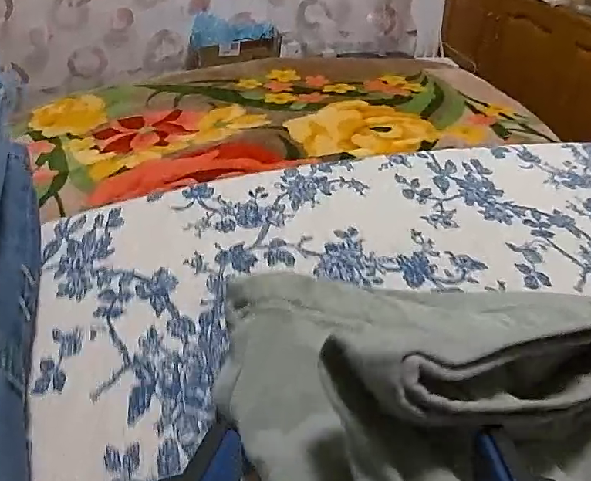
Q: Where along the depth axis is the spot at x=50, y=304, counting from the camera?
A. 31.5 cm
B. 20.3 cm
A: B. 20.3 cm
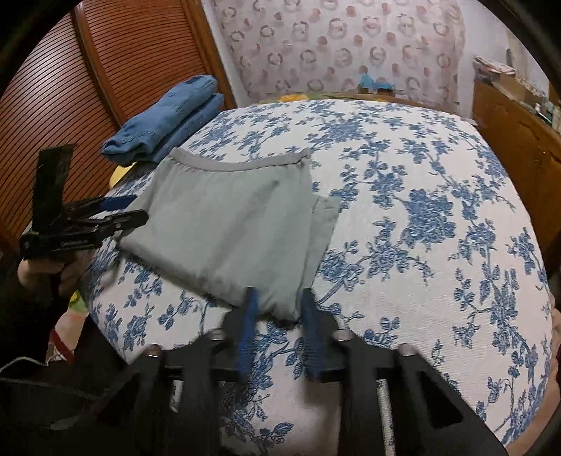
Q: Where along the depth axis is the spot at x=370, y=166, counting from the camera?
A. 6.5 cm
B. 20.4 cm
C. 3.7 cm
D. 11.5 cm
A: B. 20.4 cm
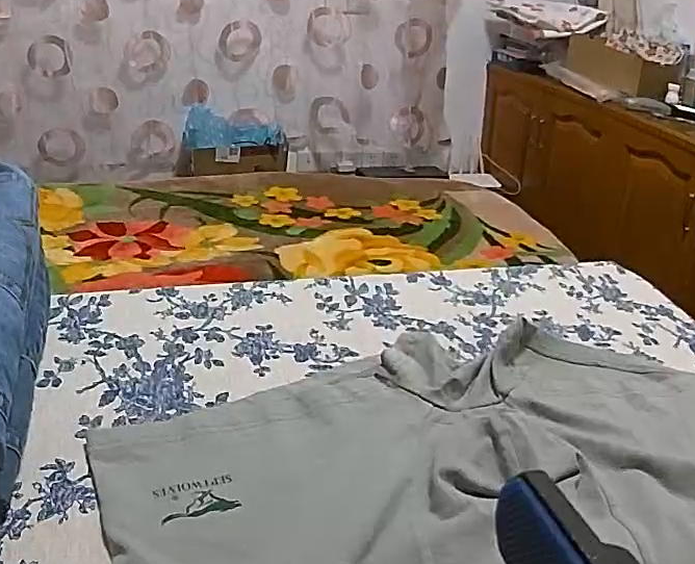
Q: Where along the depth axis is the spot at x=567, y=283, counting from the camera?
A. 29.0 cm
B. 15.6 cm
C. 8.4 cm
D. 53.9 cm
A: D. 53.9 cm
